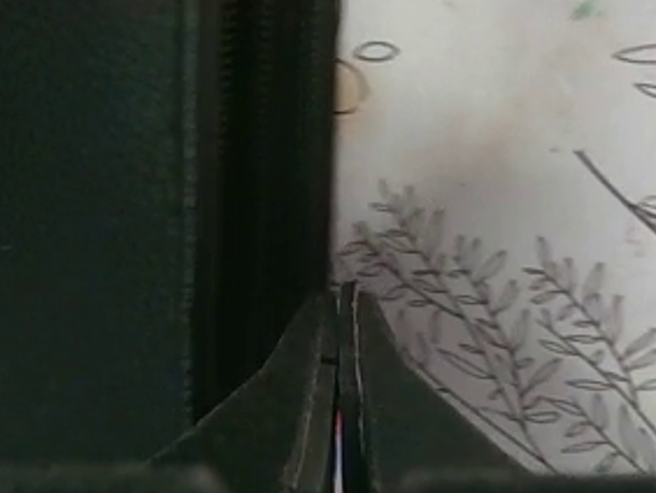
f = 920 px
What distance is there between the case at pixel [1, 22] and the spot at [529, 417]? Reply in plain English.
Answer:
The case at pixel [1, 22] and the spot at [529, 417] sit about 0.109 m from each other.
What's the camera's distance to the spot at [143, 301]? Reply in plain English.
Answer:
The distance from the camera to the spot at [143, 301] comes out to 0.154 m.
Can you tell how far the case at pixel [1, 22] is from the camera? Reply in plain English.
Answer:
The z-distance from the camera to the case at pixel [1, 22] is 0.147 m.
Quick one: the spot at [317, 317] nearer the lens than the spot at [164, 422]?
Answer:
Yes.
